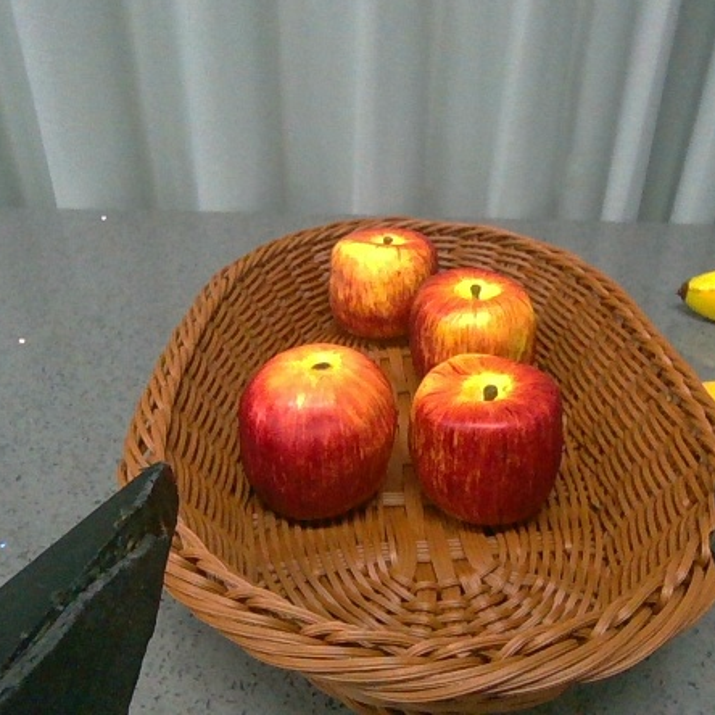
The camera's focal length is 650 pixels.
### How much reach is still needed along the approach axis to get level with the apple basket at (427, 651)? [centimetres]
3 centimetres in the pointing direction.

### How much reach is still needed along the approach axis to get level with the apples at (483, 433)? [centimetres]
12 centimetres in the pointing direction.

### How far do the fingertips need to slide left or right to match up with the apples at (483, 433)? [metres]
Something like 0.03 metres to the right.

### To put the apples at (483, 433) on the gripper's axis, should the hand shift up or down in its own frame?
It's down in the gripper's frame.

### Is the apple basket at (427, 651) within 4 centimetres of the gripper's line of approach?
no

